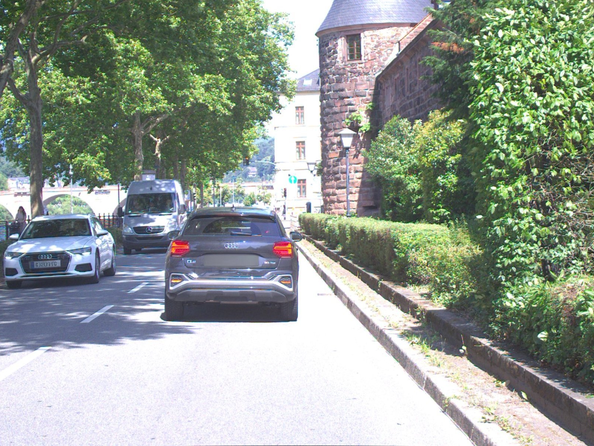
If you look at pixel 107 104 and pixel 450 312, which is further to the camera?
pixel 107 104

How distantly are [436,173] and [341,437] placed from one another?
1356 inches

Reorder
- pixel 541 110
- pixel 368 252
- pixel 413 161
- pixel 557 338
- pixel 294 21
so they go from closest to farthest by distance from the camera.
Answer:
pixel 557 338
pixel 541 110
pixel 368 252
pixel 413 161
pixel 294 21

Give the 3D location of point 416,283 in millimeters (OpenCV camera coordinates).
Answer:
(1787, 903, 19062)

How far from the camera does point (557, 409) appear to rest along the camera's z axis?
27.0 feet

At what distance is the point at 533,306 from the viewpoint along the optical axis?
9609 millimetres

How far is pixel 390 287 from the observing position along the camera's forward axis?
779 inches

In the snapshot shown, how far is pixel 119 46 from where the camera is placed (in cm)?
5608

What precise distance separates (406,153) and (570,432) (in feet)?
132

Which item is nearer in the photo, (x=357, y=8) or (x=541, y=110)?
(x=541, y=110)

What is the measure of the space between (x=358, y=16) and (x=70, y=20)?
26773mm

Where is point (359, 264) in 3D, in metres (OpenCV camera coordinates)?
(1.34, 0.88, 27.10)

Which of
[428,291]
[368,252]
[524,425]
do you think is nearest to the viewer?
[524,425]

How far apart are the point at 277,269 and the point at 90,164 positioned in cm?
5836

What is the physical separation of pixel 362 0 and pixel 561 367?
67.1 m

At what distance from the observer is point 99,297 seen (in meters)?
21.3

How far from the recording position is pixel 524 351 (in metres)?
10.0

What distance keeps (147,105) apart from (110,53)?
12.6 m

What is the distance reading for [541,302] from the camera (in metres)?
9.51

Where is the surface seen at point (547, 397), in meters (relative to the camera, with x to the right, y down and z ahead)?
(1.68, 1.16, 8.54)

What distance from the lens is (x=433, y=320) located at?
14247mm

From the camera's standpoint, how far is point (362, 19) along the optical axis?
7357 centimetres

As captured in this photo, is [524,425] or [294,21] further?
[294,21]
